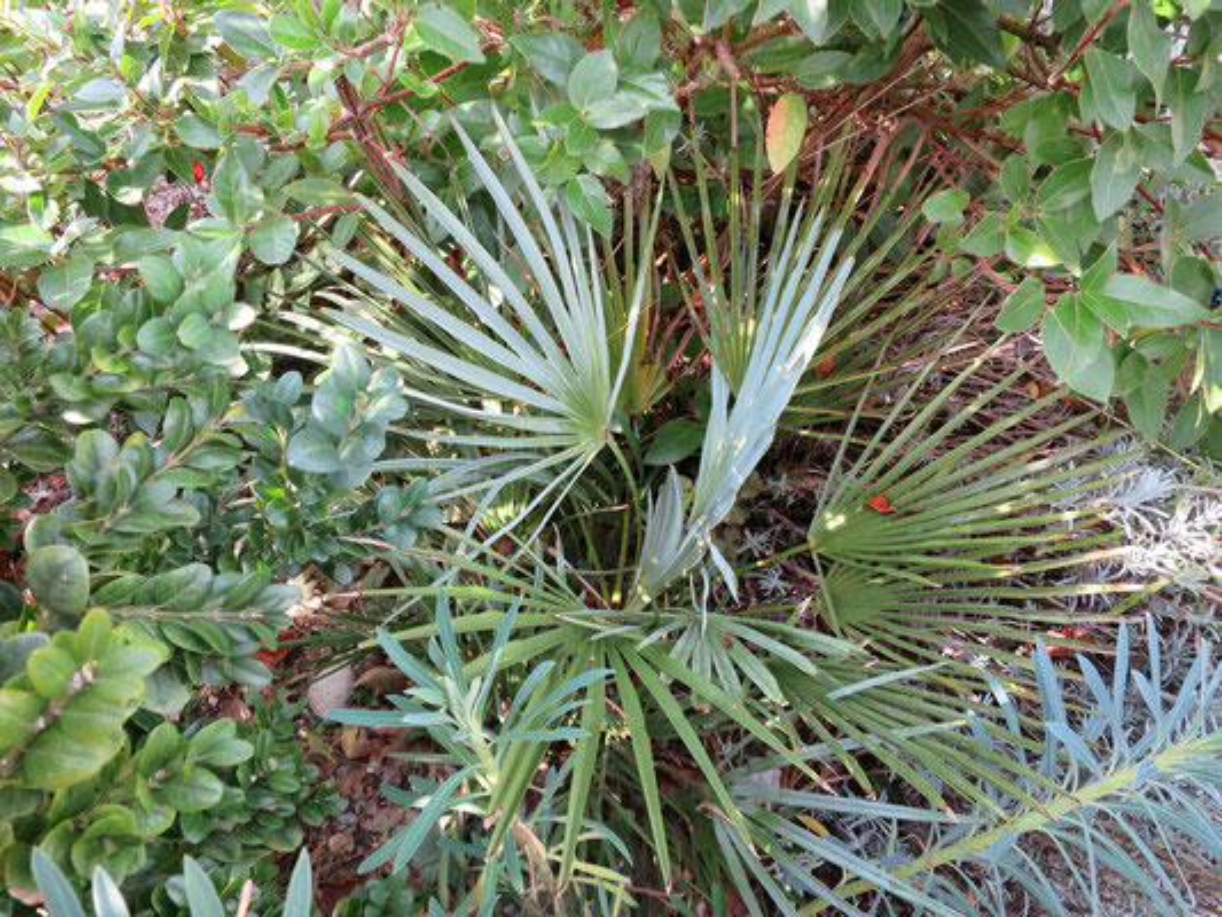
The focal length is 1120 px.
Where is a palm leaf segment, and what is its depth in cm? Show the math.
Position in the image: (505, 331)
Endpoints: (404, 170), (578, 473)
Apparent span = √((578 − 404)² + (473 − 170)²) = 349 px
True span ≈ 24.3 cm
Distance from the camera = focal length × true span / apparent span = 1120 × 24.3 / 349 = 78.0 cm
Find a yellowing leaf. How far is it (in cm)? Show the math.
Position in the image: (785, 131)
Endpoints: (776, 170), (794, 92)
Apparent span = √((794 − 776)² + (170 − 92)²) = 80 px
True span ≈ 5.6 cm
Distance from the camera = focal length × true span / apparent span = 1120 × 5.6 / 80 = 78.4 cm
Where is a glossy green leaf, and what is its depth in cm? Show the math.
Position in the image: (1147, 303)
Endpoints: (1085, 294), (1207, 317)
Apparent span = √((1207 − 1085)² + (317 − 294)²) = 124 px
True span ≈ 7.3 cm
Distance from the camera = focal length × true span / apparent span = 1120 × 7.3 / 124 = 65.9 cm
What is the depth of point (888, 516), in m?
0.834
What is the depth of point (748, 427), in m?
0.765
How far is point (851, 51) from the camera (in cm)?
78.4
